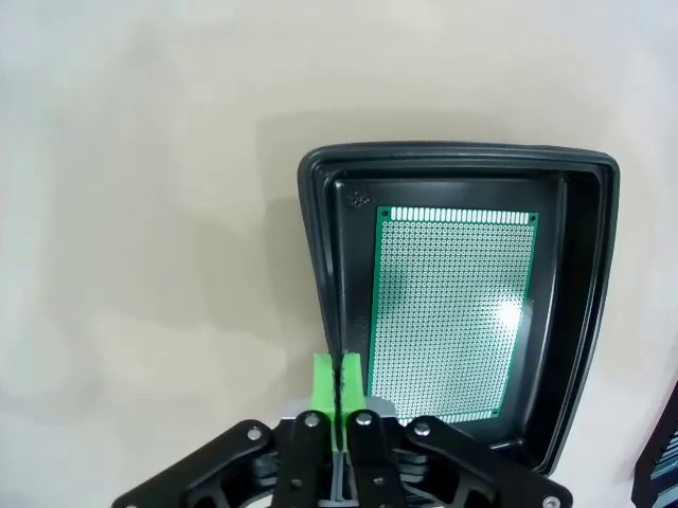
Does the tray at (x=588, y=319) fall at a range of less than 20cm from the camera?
Yes.
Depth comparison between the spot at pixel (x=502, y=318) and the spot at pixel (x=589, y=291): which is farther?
spot at pixel (x=502, y=318)
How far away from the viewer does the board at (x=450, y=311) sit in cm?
17.9
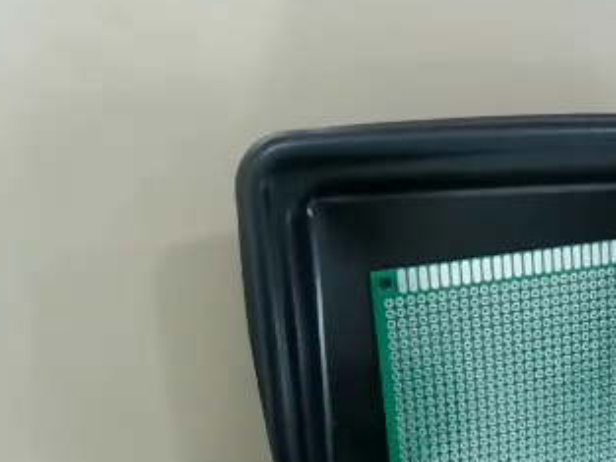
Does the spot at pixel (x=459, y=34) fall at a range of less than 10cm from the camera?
No.
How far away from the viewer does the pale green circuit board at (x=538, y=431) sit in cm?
16.8
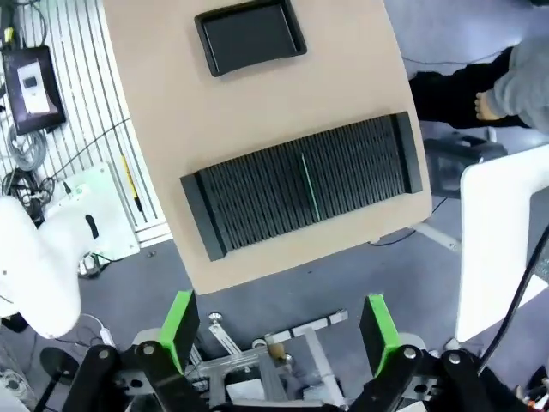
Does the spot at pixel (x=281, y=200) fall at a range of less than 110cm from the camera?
Yes.
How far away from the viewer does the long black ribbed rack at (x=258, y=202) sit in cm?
60.9
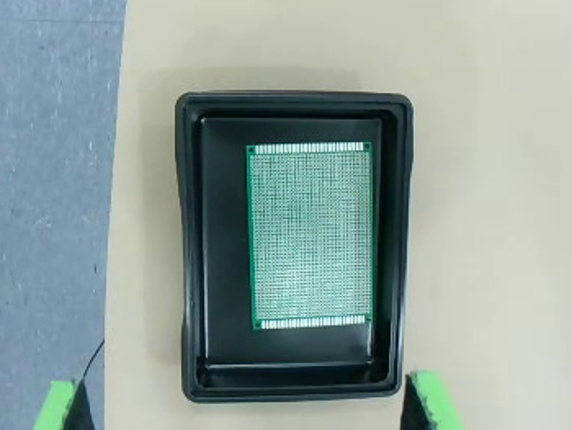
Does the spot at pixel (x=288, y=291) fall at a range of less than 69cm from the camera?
Yes.
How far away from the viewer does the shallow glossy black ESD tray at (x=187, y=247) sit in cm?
33.5
